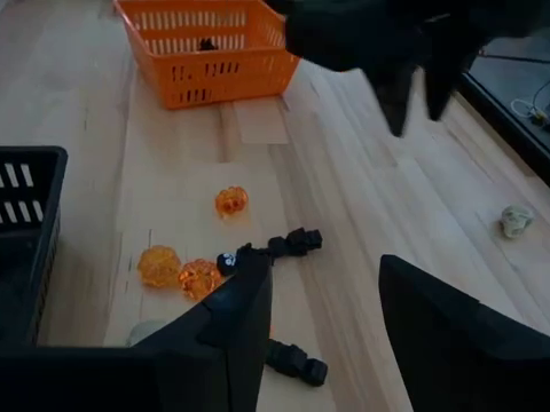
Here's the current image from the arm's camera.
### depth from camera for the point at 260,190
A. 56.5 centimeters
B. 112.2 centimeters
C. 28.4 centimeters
C

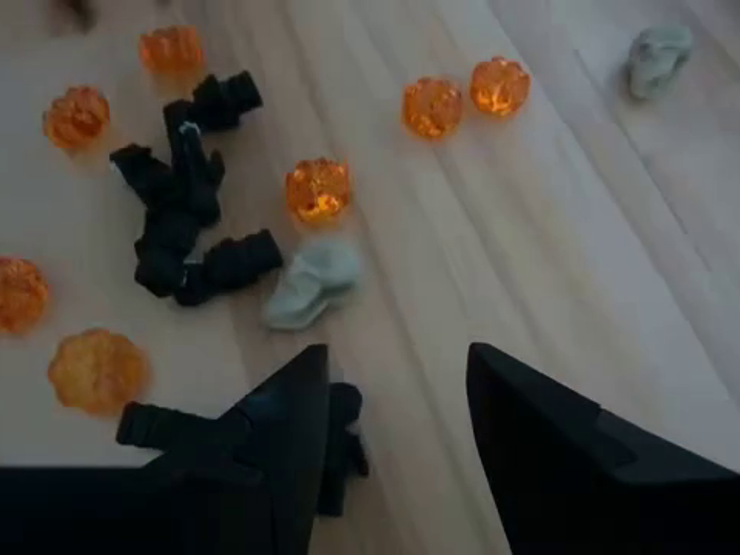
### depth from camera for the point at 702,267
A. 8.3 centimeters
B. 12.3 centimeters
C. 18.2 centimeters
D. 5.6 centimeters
C

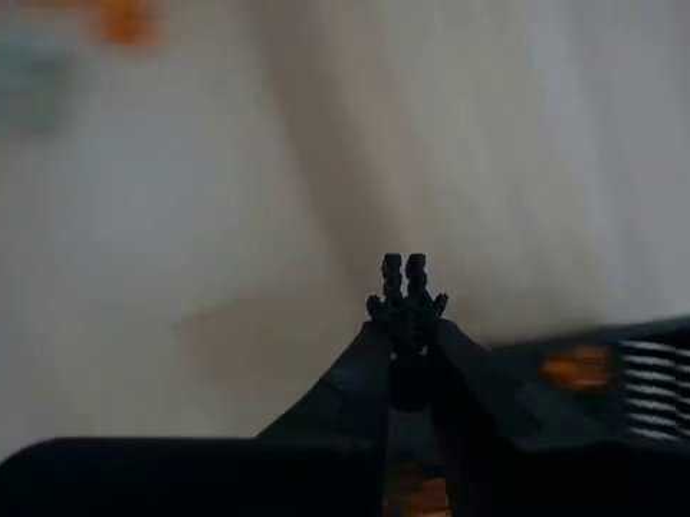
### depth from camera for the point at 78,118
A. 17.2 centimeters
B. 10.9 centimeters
A

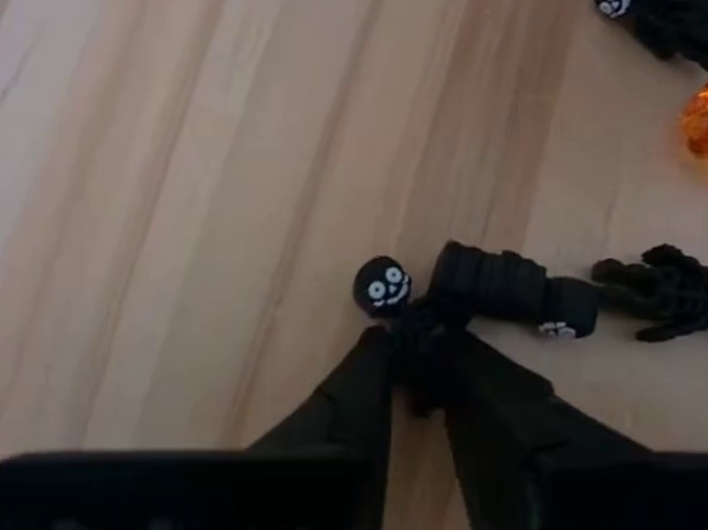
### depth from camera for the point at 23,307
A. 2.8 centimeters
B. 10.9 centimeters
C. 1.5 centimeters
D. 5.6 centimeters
B

